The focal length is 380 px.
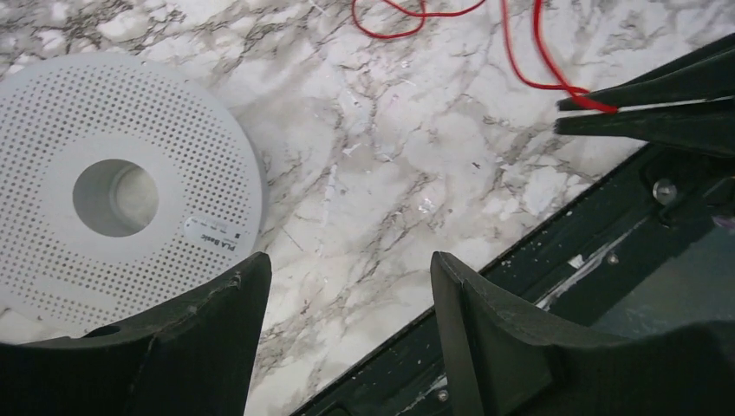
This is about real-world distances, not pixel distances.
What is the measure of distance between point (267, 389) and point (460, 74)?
0.360 meters

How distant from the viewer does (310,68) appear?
0.344 metres

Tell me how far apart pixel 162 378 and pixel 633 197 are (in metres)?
0.486

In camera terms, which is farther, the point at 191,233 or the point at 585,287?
the point at 585,287

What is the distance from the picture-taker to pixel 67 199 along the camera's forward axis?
25.5cm

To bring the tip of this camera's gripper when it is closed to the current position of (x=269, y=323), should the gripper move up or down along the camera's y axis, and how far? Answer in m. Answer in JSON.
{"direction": "down", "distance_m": 0.086}

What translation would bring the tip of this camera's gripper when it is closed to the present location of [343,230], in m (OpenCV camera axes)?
(-0.019, -0.001, 0.211)

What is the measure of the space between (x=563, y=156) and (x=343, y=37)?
0.851ft

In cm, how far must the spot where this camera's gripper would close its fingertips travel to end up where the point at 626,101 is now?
12.7

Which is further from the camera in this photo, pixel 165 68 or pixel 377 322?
pixel 377 322

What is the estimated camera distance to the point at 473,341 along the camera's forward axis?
0.093 meters

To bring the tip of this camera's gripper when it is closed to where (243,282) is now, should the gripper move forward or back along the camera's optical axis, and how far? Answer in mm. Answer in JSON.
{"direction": "back", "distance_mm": 38}

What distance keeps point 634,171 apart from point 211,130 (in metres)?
0.438

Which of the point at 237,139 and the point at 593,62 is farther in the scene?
the point at 593,62

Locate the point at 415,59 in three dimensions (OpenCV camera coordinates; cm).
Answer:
(4.3, -14.8, 36.2)

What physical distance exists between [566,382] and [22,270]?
0.331 metres

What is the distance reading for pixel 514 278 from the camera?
0.398m

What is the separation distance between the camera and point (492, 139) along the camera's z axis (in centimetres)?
38.3

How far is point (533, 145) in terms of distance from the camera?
0.392 m

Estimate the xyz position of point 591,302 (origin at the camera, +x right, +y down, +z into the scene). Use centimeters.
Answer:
(24.6, 10.0, 41.5)

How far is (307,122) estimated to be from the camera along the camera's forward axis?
34.7cm

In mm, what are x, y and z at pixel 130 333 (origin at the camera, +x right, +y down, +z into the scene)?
(-46, 23, 71)

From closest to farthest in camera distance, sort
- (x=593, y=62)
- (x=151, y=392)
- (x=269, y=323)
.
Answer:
(x=151, y=392)
(x=269, y=323)
(x=593, y=62)

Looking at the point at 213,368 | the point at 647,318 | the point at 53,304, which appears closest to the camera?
the point at 213,368

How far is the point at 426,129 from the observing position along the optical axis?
14.52 inches

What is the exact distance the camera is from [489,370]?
0.081 meters

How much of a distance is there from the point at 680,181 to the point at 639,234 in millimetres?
77
